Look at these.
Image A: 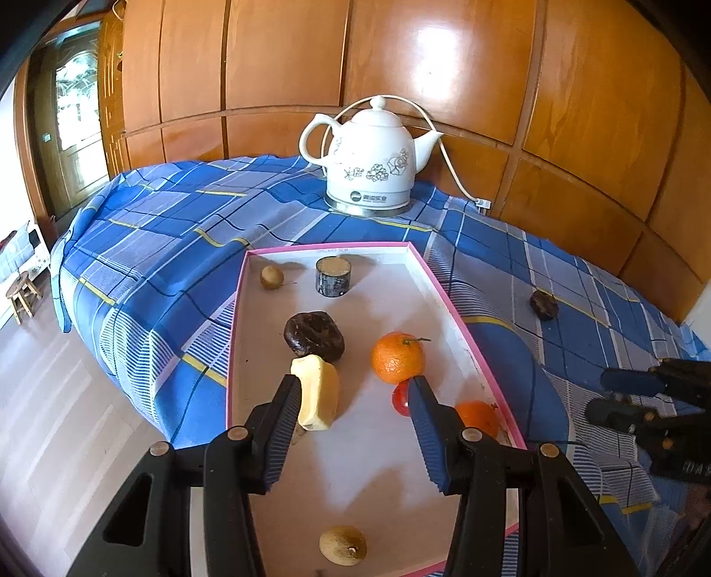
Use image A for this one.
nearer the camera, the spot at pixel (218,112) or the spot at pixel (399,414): the spot at pixel (399,414)
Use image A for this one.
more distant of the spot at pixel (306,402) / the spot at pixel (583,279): the spot at pixel (583,279)
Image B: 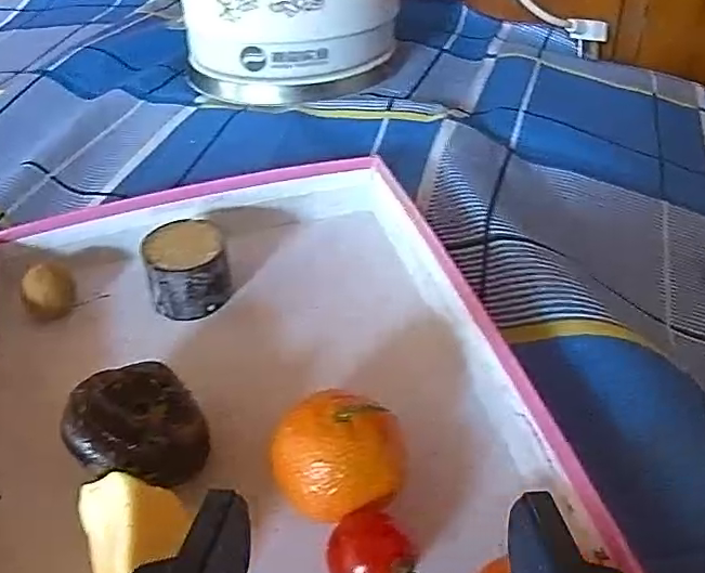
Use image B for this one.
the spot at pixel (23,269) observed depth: 0.275 metres
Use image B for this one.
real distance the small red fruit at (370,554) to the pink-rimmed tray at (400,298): 0.126 metres
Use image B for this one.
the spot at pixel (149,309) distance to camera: 0.273 metres
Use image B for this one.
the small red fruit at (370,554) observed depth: 0.169 metres
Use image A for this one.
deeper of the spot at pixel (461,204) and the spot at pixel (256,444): the spot at pixel (461,204)
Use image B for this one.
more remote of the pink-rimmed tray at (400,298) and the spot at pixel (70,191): the spot at pixel (70,191)
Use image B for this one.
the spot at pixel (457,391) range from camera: 0.238 metres
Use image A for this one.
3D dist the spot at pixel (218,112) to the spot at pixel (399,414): 0.874 metres
